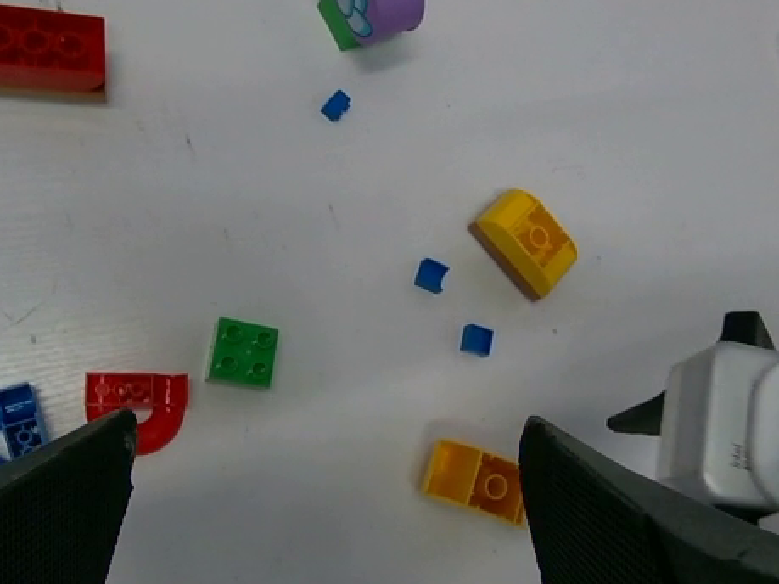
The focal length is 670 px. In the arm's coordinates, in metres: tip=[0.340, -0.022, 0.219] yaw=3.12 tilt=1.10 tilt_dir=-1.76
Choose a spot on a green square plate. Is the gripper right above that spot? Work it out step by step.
Green square plate: pixel (246, 352)
Where the gripper would land: (214, 451)
Error right in the image ≈ 0.012 m
Error up in the image ≈ 0.050 m
Image right, in the arm's axes = (cos(yaw), sin(yaw)) = (cos(3.12), sin(3.12)) = (-1.000, 0.022)
Image up, in the arm's axes = (-sin(yaw), cos(yaw)) = (-0.022, -1.000)
Move = error right × image right + error up × image up = 0.012 × (-1.000, 0.022) + 0.050 × (-0.022, -1.000) = (-0.013, -0.050) m
Target = tip + move = (0.340, -0.022) + (-0.013, -0.050) = (0.327, -0.072) m
Distance to move = √((-0.013)² + (-0.050)²) = 0.052 m
Lined up (within 0.02 m)? 0.052 ≥ 0.02, so no
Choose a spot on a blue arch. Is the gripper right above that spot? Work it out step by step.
Blue arch: pixel (2, 428)
Where the gripper would land: (214, 451)
Error right in the image ≈ -0.099 m
Error up in the image ≈ 0.008 m
Image right, in the arm's axes = (cos(yaw), sin(yaw)) = (cos(3.12), sin(3.12)) = (-1.000, 0.022)
Image up, in the arm's axes = (-sin(yaw), cos(yaw)) = (-0.022, -1.000)
Move = error right × image right + error up × image up = -0.099 × (-1.000, 0.022) + 0.008 × (-0.022, -1.000) = (0.099, -0.010) m
Target = tip + move = (0.340, -0.022) + (0.099, -0.010) = (0.439, -0.032) m
Distance to move = √(0.099² + (-0.010)²) = 0.100 m
Lined up (within 0.02 m)? 0.100 ≥ 0.02, so no
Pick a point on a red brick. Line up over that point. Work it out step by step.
Red brick: pixel (33, 50)
Where the gripper would land: (214, 451)
Error right in the image ≈ -0.101 m
Error up in the image ≈ 0.188 m
Image right, in the arm's axes = (cos(yaw), sin(yaw)) = (cos(3.12), sin(3.12)) = (-1.000, 0.022)
Image up, in the arm's axes = (-sin(yaw), cos(yaw)) = (-0.022, -1.000)
Move = error right × image right + error up × image up = -0.101 × (-1.000, 0.022) + 0.188 × (-0.022, -1.000) = (0.097, -0.190) m
Target = tip + move = (0.340, -0.022) + (0.097, -0.190) = (0.437, -0.212) m
Distance to move = √(0.097² + (-0.190)²) = 0.213 m
Lined up to begin with (within 0.02 m)? 0.213 ≥ 0.02, so no
